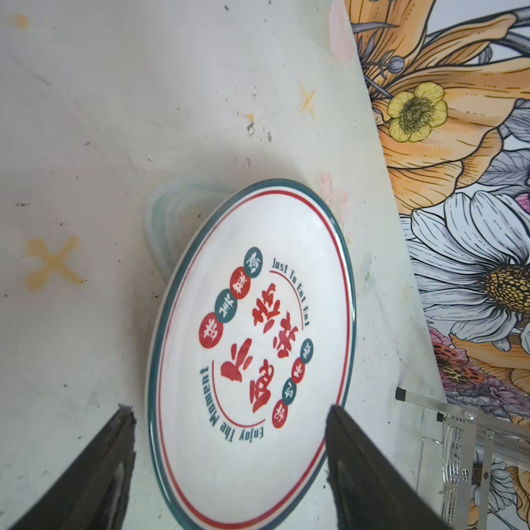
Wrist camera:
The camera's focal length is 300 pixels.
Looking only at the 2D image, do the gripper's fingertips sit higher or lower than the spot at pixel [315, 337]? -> Lower.
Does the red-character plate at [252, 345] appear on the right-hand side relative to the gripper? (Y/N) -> Y.
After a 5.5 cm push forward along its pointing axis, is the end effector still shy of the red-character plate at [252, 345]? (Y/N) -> Y.
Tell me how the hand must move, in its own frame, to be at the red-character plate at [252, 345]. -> Right: 1.5 cm; down: 4.8 cm; forward: 8.7 cm.
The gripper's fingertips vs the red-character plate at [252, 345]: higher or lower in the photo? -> Lower.
